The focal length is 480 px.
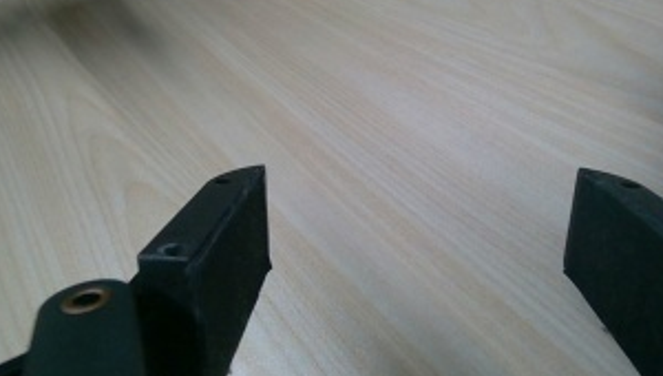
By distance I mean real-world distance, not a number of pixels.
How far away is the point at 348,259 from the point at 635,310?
0.309 feet

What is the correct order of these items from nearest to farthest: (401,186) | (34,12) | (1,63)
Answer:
(401,186) < (1,63) < (34,12)

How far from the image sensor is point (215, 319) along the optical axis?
7.4 centimetres

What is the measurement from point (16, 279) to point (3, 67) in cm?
15.8

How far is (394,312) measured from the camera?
14.4 cm

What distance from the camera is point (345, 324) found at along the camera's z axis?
14.6 centimetres

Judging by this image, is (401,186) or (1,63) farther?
(1,63)

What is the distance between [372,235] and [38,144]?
0.17 meters

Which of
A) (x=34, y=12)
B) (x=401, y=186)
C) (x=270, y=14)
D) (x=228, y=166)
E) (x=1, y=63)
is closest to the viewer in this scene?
(x=401, y=186)

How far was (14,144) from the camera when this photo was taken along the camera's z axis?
23.9 centimetres

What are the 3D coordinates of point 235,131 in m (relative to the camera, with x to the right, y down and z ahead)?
(-0.040, -0.024, 0.206)

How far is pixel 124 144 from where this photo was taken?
219 mm

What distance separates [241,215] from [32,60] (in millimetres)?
262

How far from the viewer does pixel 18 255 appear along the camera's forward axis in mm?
197

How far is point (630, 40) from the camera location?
0.18 metres

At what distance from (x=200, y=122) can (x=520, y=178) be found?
0.14 m

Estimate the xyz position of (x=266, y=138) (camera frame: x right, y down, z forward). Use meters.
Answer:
(-0.026, -0.021, 0.199)

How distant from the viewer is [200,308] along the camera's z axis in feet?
0.23

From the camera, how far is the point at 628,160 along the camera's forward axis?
150mm

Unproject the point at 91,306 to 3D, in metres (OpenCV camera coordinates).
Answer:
(-0.031, 0.015, 0.066)

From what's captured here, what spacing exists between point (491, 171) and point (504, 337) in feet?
0.18

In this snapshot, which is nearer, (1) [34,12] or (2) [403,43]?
(2) [403,43]

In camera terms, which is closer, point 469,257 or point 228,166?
point 469,257
